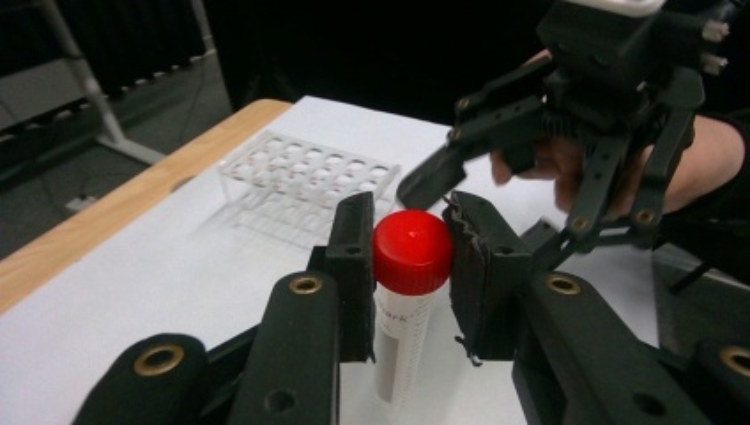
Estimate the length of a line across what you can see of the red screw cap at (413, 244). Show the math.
True size ≈ 2.0 cm
Endpoints: (413, 209), (413, 294)
Apparent size = 294 - 209 = 85 px
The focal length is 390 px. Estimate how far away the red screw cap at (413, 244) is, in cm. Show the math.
Depth = focal length · true size / apparent size = 390 · 2.0 / 85 = 9.2 cm
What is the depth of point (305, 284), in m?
0.070
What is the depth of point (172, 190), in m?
0.485
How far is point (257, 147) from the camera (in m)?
0.379
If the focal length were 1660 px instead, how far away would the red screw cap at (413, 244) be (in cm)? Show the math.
Depth = focal length · true size / apparent size = 1660 · 2.0 / 85 = 39.1 cm
